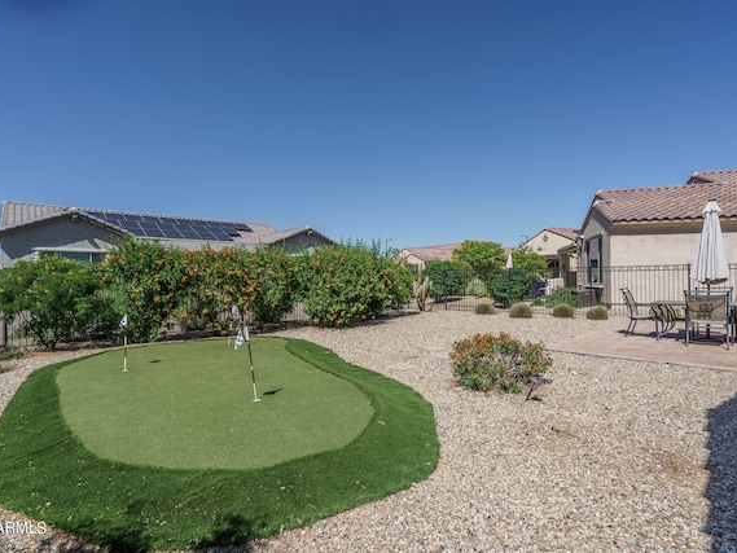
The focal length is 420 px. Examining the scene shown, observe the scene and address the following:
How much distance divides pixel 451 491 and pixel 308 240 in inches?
1142

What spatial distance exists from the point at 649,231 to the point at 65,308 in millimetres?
18381

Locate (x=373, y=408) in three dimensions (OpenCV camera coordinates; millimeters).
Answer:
(65, 1656, 5214)

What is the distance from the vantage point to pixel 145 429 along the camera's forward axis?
14.4 ft

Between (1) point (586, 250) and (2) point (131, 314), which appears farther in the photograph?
(1) point (586, 250)

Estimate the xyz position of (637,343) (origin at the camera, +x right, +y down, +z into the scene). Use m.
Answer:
(6.10, 1.53, 9.44)

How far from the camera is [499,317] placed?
15475mm

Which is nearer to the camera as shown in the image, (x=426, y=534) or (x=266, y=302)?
(x=426, y=534)

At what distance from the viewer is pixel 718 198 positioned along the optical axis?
1548 cm

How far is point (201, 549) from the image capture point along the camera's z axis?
9.13 feet

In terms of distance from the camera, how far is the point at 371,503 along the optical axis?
3.33 m

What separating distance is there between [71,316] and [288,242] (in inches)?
812

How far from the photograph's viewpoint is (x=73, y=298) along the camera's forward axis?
378 inches

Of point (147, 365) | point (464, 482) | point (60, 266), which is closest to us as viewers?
point (464, 482)

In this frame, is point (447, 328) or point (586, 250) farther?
point (586, 250)

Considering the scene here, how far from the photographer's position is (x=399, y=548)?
285 centimetres

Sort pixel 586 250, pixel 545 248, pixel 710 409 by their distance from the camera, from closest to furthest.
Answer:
pixel 710 409, pixel 586 250, pixel 545 248

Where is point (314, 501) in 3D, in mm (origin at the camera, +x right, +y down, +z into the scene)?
(-423, 1753, 3235)

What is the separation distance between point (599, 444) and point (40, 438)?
234 inches

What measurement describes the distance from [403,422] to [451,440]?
59 centimetres

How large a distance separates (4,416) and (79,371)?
1.79 metres

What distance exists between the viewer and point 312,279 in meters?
13.1

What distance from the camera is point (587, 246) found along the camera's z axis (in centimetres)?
1989
